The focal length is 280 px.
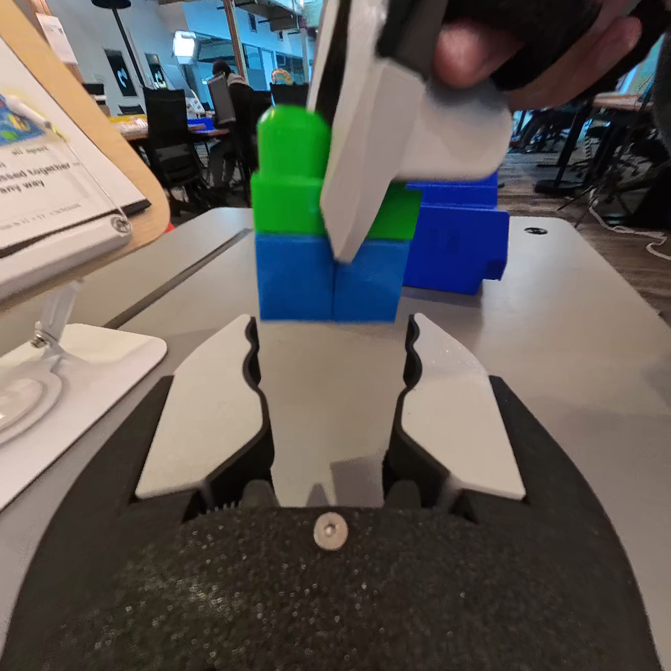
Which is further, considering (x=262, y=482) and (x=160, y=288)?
(x=160, y=288)

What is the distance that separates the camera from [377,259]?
4.52 inches

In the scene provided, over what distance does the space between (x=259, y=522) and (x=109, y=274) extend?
53.1 cm

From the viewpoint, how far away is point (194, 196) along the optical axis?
2896 millimetres

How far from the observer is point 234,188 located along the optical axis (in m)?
3.72

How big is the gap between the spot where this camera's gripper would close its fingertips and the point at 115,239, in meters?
0.17

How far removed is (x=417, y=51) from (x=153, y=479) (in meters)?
0.12

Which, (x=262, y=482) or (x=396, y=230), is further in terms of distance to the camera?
(x=396, y=230)

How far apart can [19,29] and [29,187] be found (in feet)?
0.42

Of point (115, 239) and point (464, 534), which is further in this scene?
point (115, 239)

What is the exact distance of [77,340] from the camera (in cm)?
30.7

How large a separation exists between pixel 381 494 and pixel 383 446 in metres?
0.03

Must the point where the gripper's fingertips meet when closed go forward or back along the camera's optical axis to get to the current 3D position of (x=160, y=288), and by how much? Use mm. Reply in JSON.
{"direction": "forward", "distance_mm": 256}

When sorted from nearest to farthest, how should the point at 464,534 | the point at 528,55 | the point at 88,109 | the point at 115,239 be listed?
the point at 464,534 < the point at 528,55 < the point at 115,239 < the point at 88,109

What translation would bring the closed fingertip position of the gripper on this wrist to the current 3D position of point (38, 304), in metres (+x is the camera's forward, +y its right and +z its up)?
(0.238, -0.401, 0.033)

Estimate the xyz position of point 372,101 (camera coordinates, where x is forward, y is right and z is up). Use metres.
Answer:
(0.072, 0.009, 0.060)

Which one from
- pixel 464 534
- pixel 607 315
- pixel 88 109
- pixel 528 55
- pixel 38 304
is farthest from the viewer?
pixel 38 304

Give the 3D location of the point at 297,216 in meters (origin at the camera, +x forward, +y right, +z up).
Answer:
(0.103, -0.014, 0.044)

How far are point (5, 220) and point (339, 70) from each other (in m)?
0.20

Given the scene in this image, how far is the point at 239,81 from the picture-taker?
2.82 m

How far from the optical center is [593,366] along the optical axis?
0.25 metres

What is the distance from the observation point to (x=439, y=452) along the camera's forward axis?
0.07 metres

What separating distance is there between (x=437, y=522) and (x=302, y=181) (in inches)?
4.08

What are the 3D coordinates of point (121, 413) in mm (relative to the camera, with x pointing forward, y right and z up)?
(234, -178, -65)

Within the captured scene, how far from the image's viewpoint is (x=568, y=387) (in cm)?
23.3

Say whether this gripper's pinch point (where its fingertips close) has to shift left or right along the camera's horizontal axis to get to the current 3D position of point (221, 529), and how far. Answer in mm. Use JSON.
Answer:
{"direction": "left", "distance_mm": 19}

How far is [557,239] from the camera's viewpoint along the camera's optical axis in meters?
0.46
